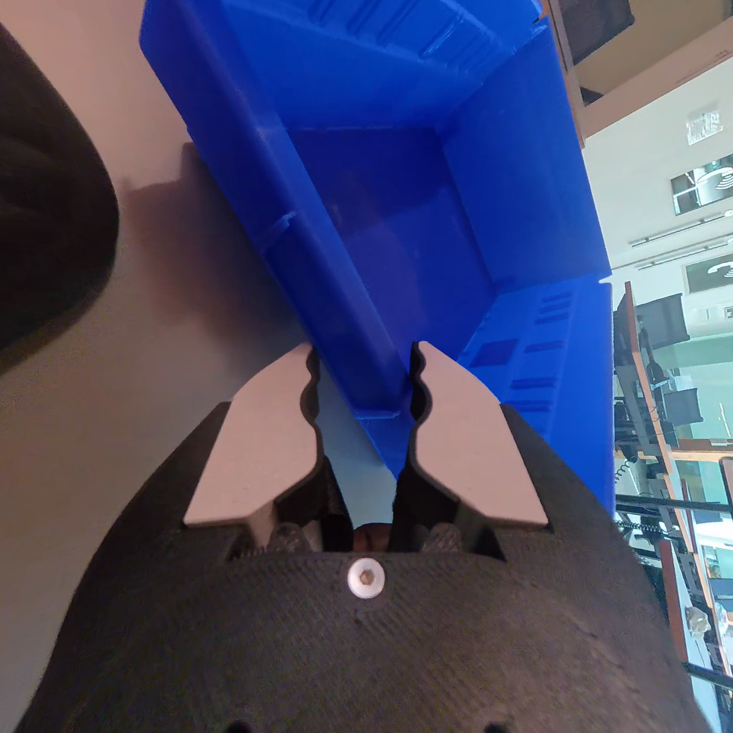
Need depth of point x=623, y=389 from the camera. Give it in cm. The range from the camera to point x=623, y=389 is 198.9 cm.
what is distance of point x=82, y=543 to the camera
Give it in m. The camera sees point x=82, y=543 at a depth of 0.087 m.
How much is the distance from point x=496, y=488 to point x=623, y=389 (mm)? The straight-line distance between point x=496, y=488 and point x=623, y=389 is 2524 mm.
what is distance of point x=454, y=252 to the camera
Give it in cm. From where the picture was taken, point x=454, y=252 is about 28.4 cm away.
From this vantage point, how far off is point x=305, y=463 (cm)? From the lens, point x=305, y=463 is about 7.4 cm away.
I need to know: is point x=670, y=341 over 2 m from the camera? Yep.
